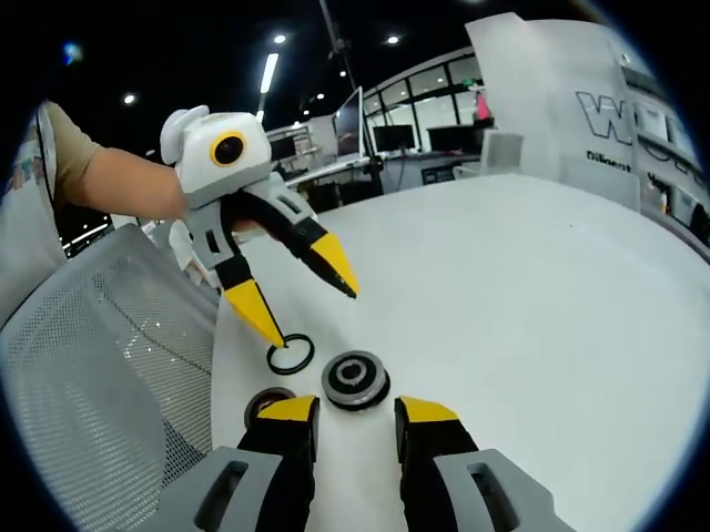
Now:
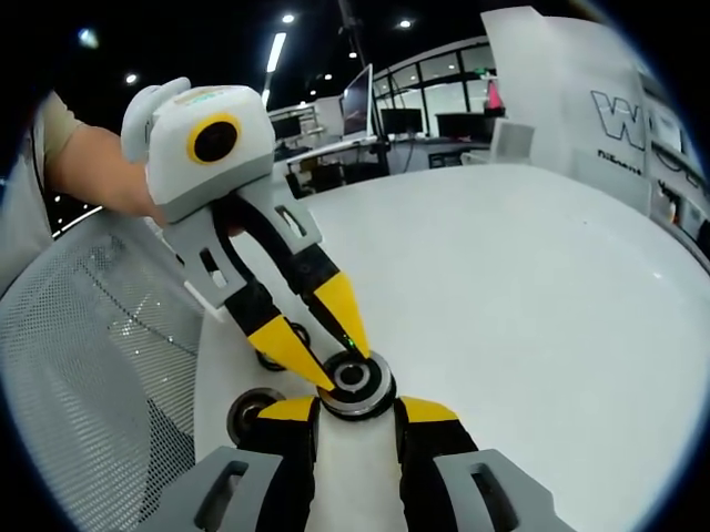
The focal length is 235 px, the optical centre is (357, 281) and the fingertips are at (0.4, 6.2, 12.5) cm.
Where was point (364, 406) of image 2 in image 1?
[363, 397]
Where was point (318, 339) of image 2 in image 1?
[323, 347]
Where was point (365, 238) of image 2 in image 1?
[362, 255]
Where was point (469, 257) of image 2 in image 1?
[458, 267]
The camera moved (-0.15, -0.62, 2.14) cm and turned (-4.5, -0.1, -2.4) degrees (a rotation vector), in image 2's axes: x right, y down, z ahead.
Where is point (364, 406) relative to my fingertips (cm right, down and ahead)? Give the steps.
In image 1: (363, 397)
Lens distortion: small
Without the rotation = (363, 397) rotated by (4.5, 0.1, 2.4) degrees = (359, 375)
Parallax in y = 375 - 406 = -31 px
Pixels from centre = 375 - 281 = 94 px
Depth = (focal length * move down - pixels from centre * move ahead) / parallax = (235 * (-0.62) - 94 * 2.14) / (-31) = (-145.7 - 201.16) / (-31) = -346.86 / (-31) = 11.2 cm
Right of the camera: about 0.4 cm
Down from the camera: about 6.6 cm
Offset = (right, down, depth) - fingertips = (0.4, 6.6, 11.2) - (0.4, 6.2, 12.5) = (0.0, 0.4, -1.3) cm
Between the fingers? yes
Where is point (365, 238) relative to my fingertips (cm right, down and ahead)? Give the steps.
In image 1: (362, 255)
Lens distortion: small
Without the rotation = (362, 255) rotated by (4.5, 0.1, 2.4) degrees = (364, 236)
Parallax in y = 236 - 238 = -2 px, too small to triangulate
Depth: about 29.9 cm
Right of the camera = (x - centre x) * depth / focal length = (365 - 357) * 29.9 / 235 = 1.0 cm
Down from the camera = (y - centre y) * depth / focal length = (238 - 281) * 29.9 / 235 = -5.5 cm
Offset = (right, down, depth) - fingertips = (1.0, -5.5, 29.9) - (0.4, 6.2, 12.5) = (0.6, -11.7, 17.4) cm
Between the fingers? no
